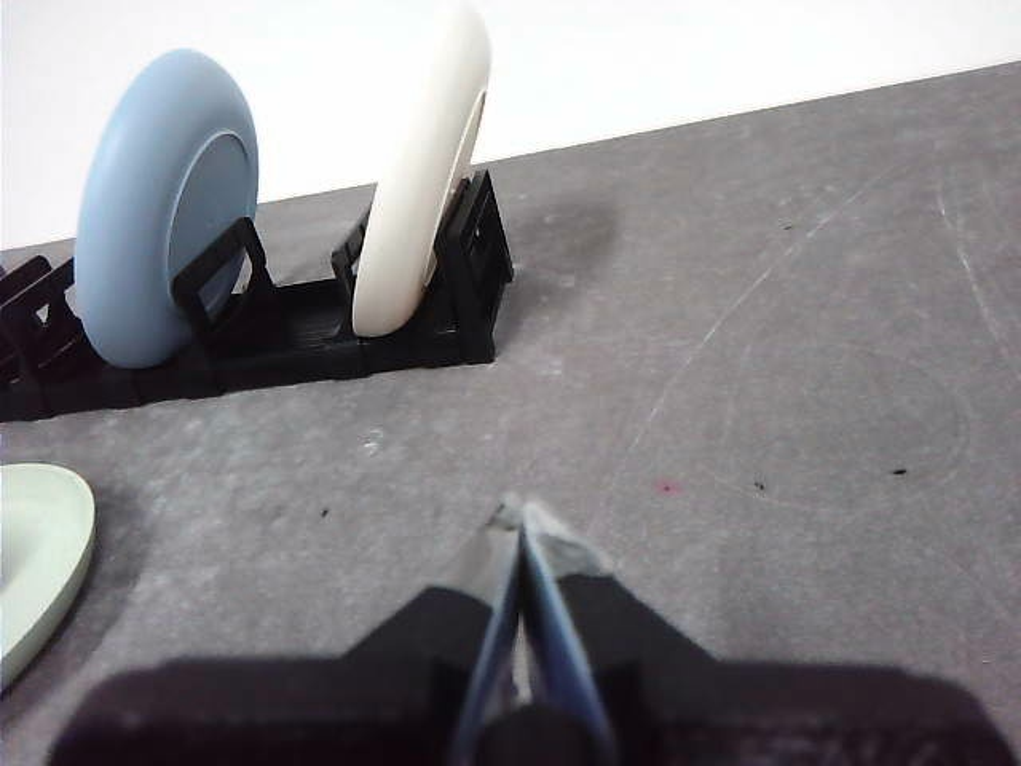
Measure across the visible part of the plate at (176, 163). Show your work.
Physical size: about 17.5 cm
Edge pixels: (90, 341), (229, 75)
Apparent size = sqrt((229 - 90)^2 + (341 - 75)^2) = 300 px
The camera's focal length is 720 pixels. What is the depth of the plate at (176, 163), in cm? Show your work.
Distance = focal length * physical size / apparent size = 720 * 17.5 / 300 = 42.0 cm
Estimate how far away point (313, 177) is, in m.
0.797
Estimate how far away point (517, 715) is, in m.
0.096
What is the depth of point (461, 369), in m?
0.419
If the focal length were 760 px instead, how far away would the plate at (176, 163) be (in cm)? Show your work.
Distance = focal length * physical size / apparent size = 760 * 17.5 / 300 = 44.3 cm
